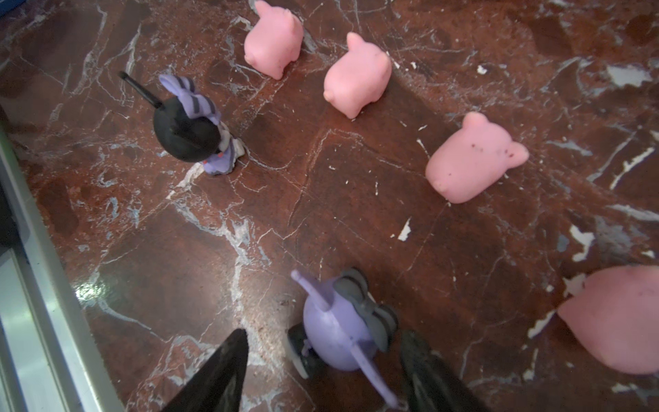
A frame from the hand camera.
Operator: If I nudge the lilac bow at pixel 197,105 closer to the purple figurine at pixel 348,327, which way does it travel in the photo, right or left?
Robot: Right.
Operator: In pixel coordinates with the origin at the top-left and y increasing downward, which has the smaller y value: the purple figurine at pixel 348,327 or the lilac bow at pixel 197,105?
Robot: The lilac bow.
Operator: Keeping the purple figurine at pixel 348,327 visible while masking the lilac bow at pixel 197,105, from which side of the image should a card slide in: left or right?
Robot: Left.
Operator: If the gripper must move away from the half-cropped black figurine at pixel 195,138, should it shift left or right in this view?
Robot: Right.
